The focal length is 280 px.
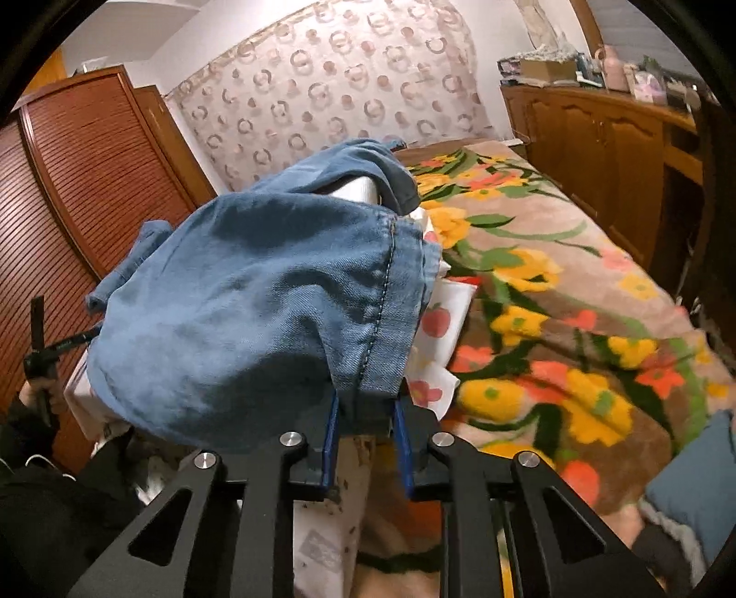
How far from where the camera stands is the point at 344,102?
169.2 cm

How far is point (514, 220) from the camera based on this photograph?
23.34 inches

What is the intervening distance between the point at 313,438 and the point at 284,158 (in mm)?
2404

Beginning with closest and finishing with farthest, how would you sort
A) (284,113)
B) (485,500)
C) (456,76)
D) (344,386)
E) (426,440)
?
(485,500), (426,440), (344,386), (456,76), (284,113)

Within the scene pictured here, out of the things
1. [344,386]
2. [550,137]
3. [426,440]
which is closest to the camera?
[426,440]

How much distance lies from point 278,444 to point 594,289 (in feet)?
1.605

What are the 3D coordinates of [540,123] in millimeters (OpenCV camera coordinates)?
(1039, -1158, 1217)

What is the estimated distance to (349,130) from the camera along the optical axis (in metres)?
1.843

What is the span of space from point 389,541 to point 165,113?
2838 mm

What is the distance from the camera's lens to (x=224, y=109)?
1.689 meters

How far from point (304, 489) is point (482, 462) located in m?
0.049

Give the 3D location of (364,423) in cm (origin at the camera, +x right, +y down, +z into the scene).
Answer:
(0.0, 4.0, 10.7)

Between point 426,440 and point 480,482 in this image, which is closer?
point 480,482

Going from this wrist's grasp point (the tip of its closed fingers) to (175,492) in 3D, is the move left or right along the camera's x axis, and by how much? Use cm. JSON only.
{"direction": "left", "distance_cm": 5.0}

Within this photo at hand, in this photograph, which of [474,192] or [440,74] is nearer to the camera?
[474,192]

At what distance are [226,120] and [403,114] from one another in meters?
1.396

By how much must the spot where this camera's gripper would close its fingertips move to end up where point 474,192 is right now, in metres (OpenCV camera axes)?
(0.321, -0.409, 0.644)

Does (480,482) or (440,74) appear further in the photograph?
(440,74)

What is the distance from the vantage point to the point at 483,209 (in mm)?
676

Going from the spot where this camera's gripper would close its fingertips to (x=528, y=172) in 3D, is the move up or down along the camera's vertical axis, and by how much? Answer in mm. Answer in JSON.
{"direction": "up", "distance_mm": 514}

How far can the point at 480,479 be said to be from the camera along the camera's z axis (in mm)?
62

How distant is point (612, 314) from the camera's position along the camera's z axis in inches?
12.26

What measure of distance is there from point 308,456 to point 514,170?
1.052 meters

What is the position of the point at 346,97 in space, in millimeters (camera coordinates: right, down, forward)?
(-135, -1581, 1663)

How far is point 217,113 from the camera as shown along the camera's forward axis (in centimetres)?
171.1

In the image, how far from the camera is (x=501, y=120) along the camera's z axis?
1609 millimetres

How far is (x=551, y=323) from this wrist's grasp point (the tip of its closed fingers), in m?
0.349
